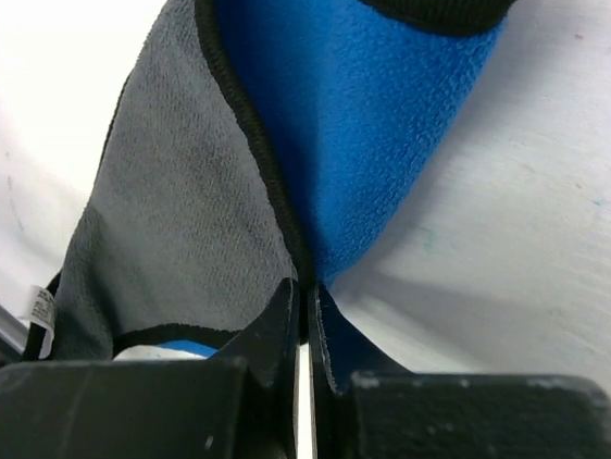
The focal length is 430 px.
Check if the surface at <66, 15> is closer to camera than the surface at <274, 301>. (Y/N)
=> N
Which one's nearer, the surface at <49, 120> or the surface at <445, 154>?
=> The surface at <445, 154>
camera to the surface at <278, 332> distance pls
In centimeters, please.
=> 9.5 cm
Distance of the surface at <521, 357> from the lens (centimeters)?
=> 13.3 cm
Can you measure the surface at <445, 154> to the surface at <521, 357> (centimeters)?
=> 6.8 cm
Roughly how far is the surface at <274, 301> from the surface at <324, 75> in the actual scene (centimeters)?
=> 6.3 cm
